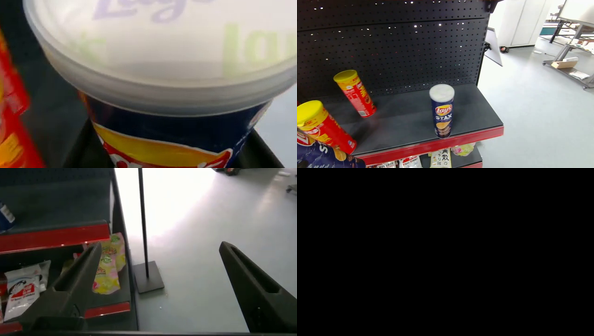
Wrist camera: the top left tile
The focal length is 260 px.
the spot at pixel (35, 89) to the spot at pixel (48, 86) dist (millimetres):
21
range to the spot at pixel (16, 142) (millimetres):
222
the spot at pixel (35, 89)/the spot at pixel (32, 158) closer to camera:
spot at pixel (32, 158)
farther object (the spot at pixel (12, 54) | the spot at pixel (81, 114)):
spot at pixel (12, 54)
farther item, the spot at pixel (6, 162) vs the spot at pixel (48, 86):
spot at pixel (48, 86)
